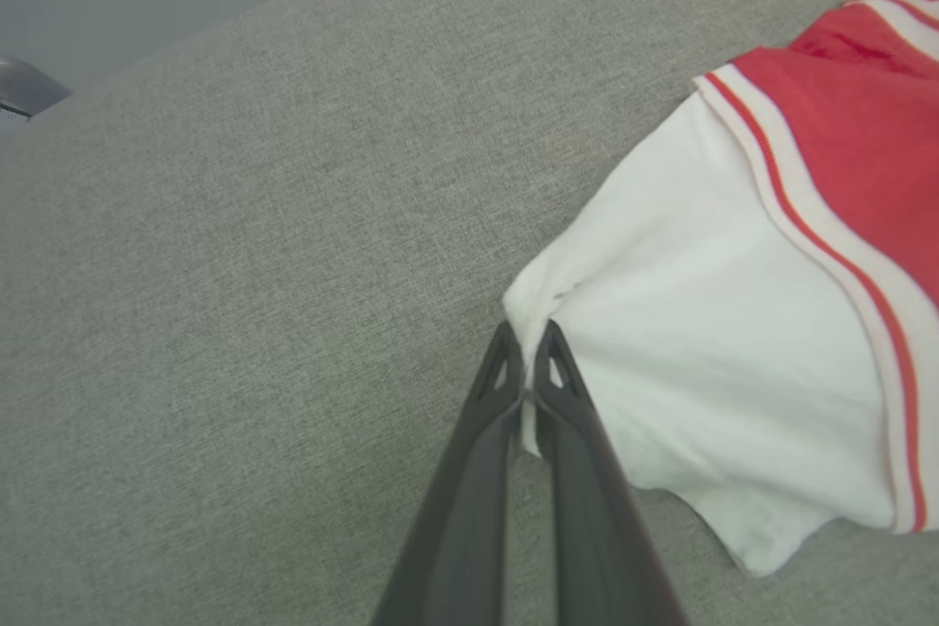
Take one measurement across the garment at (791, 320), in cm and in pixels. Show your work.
True size ≈ 16.5 cm
Endpoints: (791, 44), (791, 553)
Size in the image = 553 − 44 = 509 px
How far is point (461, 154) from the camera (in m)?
0.153
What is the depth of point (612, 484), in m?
0.061
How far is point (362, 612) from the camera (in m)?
0.125
